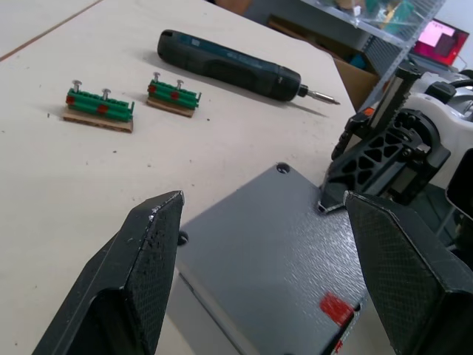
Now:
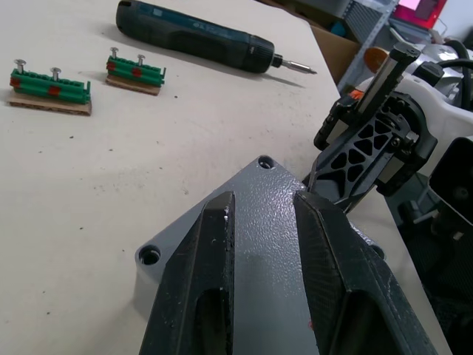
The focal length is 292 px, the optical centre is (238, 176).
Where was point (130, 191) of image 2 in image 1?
hidden
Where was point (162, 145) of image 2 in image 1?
[195, 164]
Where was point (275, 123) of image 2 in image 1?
[299, 150]
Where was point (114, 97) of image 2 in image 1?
[153, 117]
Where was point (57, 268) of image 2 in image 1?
hidden
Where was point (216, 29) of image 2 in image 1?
[248, 59]
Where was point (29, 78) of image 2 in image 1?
[82, 97]
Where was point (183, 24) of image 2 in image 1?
[218, 54]
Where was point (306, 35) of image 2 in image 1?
[330, 68]
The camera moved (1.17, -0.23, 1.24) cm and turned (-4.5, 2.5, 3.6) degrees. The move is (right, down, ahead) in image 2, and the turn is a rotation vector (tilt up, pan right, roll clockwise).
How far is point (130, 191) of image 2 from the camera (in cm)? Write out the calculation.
Same point in image 1: hidden, so can't triangulate
Depth ≈ 18.6 cm
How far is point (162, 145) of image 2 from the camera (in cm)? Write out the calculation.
Same point in image 1: (195, 164)
Lens distortion: small
With the camera's turn undone = (195, 164) rotated by (4.5, -2.5, -3.6) degrees = (180, 144)
Disparity in x = 180 - 162 = 18 px
Pixels from centre = 180 - 238 = -58 px
Depth = (focal length × move right - pixels from centre × move ahead) / disparity = (292 × 1.17 - (-58) × 1.24) / 18 = (341.64 - (-71.92)) / 18 = 413.56 / 18 = 23.0 cm
